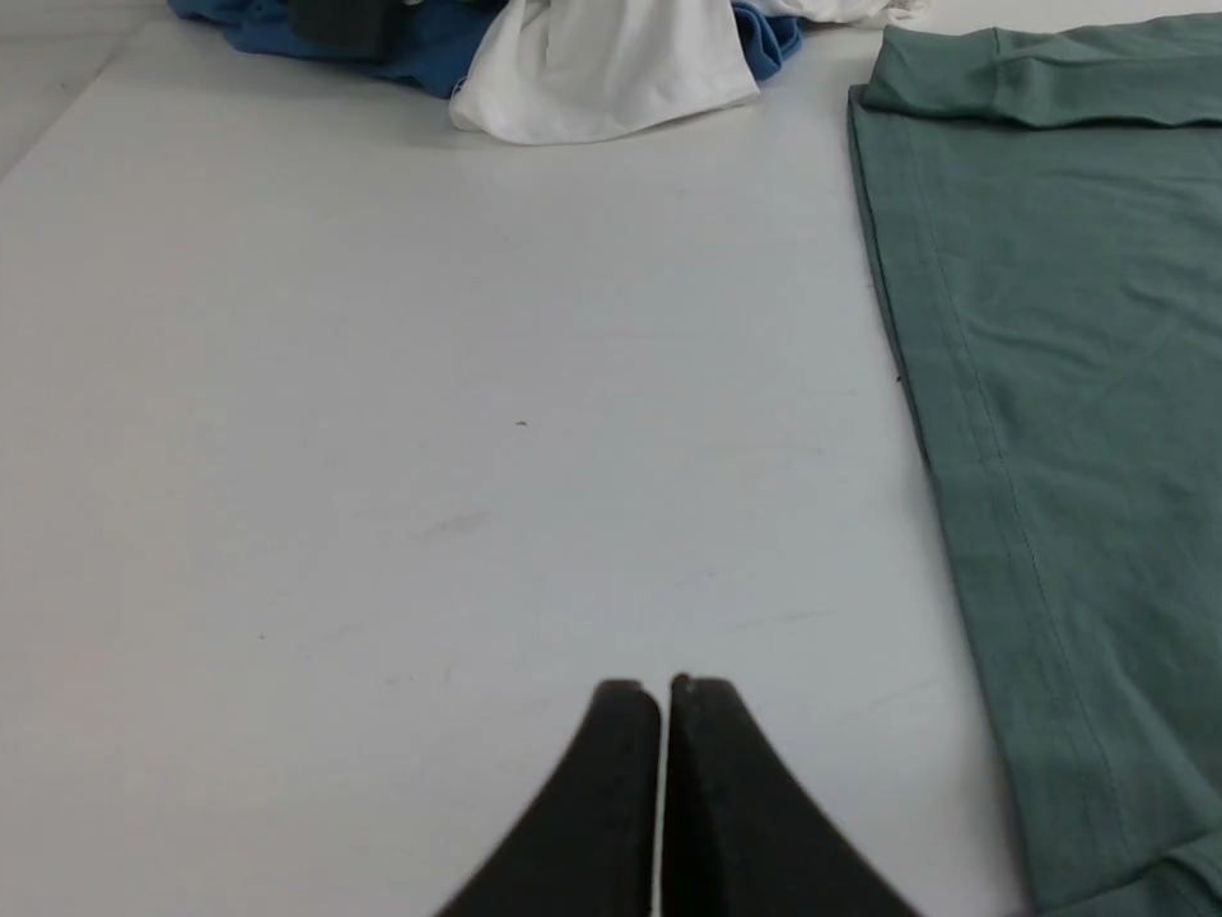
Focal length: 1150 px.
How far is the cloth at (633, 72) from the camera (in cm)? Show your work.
Real span ≈ 13.0 cm
Edge pixels: (470, 72), (750, 72)
Span in pixels = 750 - 470 = 280 px
Distance = focal length × real span / span in pixels = 1150 × 13.0 / 280 = 53.4 cm
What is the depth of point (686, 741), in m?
0.099
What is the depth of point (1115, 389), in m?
0.362
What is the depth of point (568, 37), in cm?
54.0
